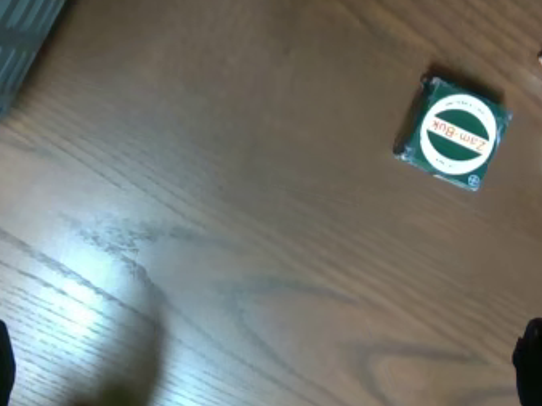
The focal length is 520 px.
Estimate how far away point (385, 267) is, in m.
0.398
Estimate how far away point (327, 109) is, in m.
0.379
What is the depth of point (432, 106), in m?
0.360
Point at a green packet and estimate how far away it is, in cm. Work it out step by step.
Position in the image: (451, 140)
Endpoints: (413, 116), (494, 152)
Apparent size = √((494 - 413)² + (152 - 116)²) = 89 px
True size ≈ 6.3 cm
Distance from the camera = focal length × true size / apparent size = 520 × 6.3 / 89 = 36.8 cm
